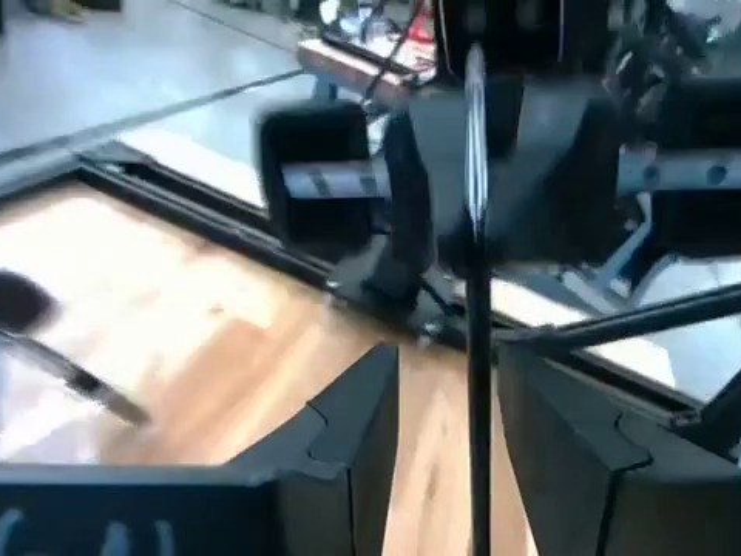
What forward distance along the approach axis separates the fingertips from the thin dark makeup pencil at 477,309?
0.3 inches
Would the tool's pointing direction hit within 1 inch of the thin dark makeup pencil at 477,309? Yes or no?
Yes
